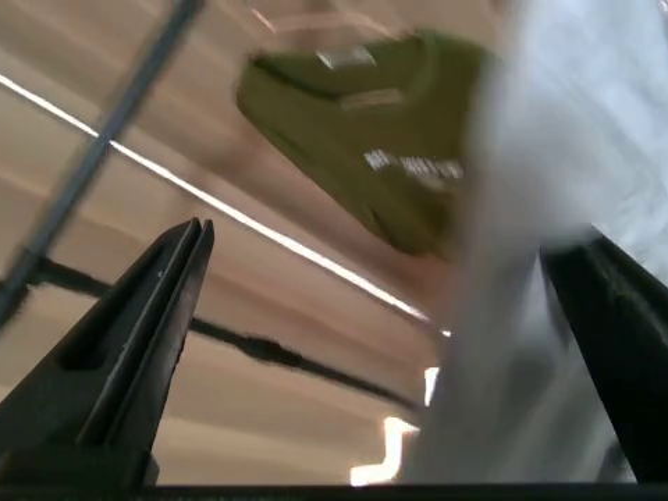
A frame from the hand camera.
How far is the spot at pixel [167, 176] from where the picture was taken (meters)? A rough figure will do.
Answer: Approx. 0.69m.
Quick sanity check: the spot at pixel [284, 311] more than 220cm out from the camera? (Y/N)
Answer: N.
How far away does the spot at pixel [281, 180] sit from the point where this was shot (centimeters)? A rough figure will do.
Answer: Approx. 80cm.
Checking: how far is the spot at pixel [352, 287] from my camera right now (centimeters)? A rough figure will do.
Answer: Approx. 99cm.
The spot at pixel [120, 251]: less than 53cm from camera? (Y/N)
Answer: N.
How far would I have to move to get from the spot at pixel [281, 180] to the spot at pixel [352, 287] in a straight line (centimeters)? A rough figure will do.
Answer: Approx. 31cm.
